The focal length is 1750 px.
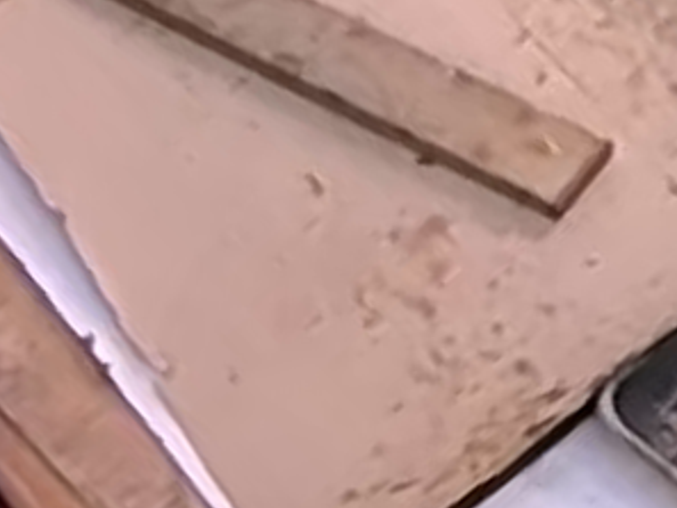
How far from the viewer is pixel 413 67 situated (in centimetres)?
88.1

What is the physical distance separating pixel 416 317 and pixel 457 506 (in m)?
0.127

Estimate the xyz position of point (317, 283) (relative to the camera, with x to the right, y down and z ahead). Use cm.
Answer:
(-0.9, 1.4, 80.3)

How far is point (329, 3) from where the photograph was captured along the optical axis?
2.972 feet

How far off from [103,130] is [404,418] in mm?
225

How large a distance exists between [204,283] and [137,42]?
0.539 feet

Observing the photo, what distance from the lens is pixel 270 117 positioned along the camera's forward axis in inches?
34.66

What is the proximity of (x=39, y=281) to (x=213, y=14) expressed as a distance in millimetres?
185

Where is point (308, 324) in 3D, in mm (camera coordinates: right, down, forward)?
(-13, 32, 788)

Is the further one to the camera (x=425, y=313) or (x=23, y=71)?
(x=23, y=71)

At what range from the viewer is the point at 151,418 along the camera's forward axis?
75.0cm

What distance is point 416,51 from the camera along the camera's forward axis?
887mm

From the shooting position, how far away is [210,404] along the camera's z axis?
2.482 ft

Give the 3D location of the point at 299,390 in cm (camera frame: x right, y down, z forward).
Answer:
(-1.7, 5.9, 76.1)

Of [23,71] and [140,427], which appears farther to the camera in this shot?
[23,71]

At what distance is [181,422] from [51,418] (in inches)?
2.26

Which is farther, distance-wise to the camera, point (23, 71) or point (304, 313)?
point (23, 71)

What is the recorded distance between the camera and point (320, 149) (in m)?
0.861

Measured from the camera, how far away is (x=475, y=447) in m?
0.718

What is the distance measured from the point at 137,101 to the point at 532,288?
22.5 centimetres

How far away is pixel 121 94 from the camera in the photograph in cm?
87.6
